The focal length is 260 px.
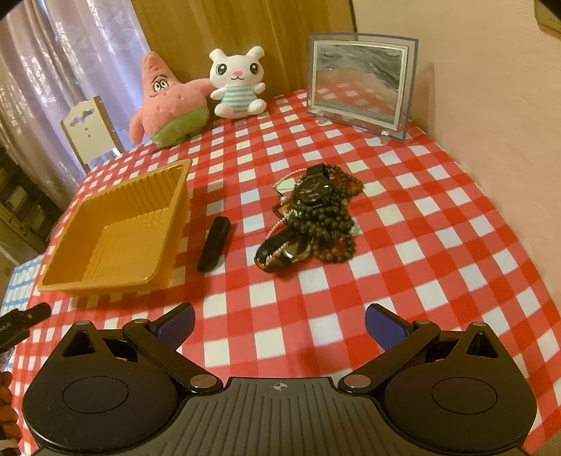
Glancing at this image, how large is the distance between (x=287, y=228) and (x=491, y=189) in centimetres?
28.0

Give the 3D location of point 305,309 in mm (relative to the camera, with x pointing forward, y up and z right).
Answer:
(244, -64, 24)

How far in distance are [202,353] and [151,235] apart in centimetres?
21.6

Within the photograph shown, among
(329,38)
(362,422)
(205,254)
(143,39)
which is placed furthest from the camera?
(143,39)

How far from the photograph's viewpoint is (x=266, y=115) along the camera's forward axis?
535 mm

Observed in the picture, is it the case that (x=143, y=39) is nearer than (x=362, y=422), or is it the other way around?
(x=362, y=422)

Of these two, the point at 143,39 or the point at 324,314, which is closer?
the point at 324,314

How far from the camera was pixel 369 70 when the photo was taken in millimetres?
336

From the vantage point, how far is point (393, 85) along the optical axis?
32.0 cm

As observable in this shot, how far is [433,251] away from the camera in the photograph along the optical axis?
0.805 ft

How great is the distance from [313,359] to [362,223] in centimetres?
16.1

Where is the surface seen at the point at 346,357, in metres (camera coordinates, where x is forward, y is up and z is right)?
(0.205, -0.099, 0.057)

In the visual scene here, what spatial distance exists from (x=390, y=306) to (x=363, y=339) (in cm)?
4.1

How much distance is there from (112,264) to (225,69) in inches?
17.65

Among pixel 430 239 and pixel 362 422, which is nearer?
pixel 362 422

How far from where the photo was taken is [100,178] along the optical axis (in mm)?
576

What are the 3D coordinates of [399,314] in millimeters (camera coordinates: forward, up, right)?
(217, -66, 108)

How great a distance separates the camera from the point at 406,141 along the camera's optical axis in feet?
1.207

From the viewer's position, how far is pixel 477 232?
0.794 feet

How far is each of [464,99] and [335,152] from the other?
0.220 m

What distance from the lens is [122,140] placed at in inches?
52.89

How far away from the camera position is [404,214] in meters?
0.284

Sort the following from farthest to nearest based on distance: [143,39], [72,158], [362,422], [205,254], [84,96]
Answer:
1. [72,158]
2. [84,96]
3. [143,39]
4. [205,254]
5. [362,422]
